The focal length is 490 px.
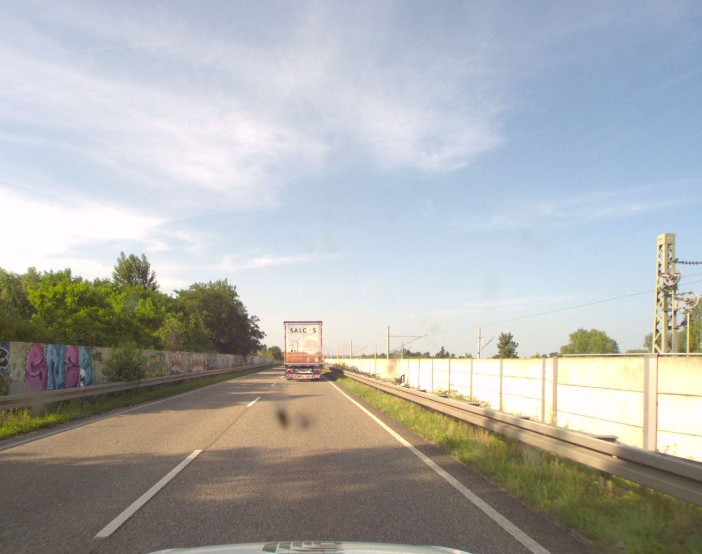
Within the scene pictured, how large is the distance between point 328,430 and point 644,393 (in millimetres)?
9824

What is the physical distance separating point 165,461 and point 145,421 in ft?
17.1

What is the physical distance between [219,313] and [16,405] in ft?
160

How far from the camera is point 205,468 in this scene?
6376 millimetres

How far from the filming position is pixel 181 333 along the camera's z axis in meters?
35.2

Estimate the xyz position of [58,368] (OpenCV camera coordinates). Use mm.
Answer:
(-10523, 3133, 16052)

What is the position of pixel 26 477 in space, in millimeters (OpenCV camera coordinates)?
(-4296, 2565, 5649)

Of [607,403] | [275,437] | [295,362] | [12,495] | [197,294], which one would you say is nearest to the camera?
[12,495]

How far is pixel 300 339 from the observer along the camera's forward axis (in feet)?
104

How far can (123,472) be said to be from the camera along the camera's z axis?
238 inches

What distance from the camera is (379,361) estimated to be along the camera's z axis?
64.2 metres

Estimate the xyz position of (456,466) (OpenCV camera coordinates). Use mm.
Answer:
(1457, 2625, 6725)

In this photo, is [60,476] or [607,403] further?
[607,403]

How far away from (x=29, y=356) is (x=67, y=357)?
2.53 meters

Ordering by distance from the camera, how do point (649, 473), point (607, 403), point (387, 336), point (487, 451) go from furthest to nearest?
point (387, 336) > point (607, 403) > point (487, 451) > point (649, 473)

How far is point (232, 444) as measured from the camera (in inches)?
323

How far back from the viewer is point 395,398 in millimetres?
16284

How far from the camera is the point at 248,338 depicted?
63109mm

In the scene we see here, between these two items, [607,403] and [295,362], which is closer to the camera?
[607,403]

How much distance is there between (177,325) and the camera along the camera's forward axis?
115ft

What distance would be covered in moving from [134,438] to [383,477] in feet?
17.9

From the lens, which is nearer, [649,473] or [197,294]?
[649,473]

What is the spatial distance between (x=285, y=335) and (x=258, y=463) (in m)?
24.7
